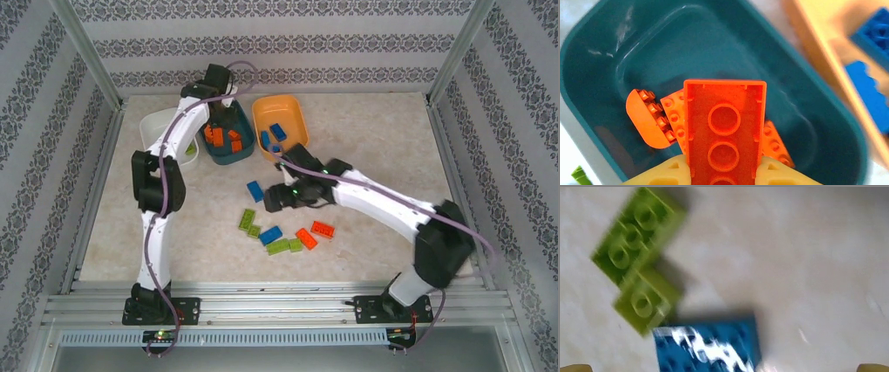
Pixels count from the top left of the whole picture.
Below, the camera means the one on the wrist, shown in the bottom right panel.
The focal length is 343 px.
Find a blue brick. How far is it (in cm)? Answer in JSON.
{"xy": [705, 351], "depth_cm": 20.7}
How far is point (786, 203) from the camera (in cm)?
20.3
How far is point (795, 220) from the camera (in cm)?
20.2
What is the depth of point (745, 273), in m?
0.215
